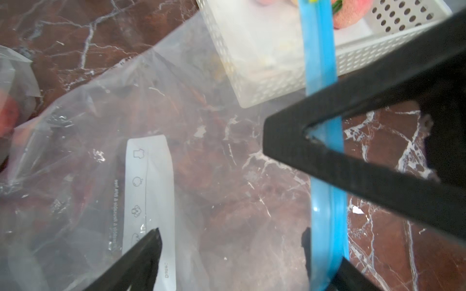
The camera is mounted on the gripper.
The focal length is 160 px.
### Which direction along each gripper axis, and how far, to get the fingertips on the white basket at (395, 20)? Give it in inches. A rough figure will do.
12 inches to the right, 6 inches up, 12 inches forward.

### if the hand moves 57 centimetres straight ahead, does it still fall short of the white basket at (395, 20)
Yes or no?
No.

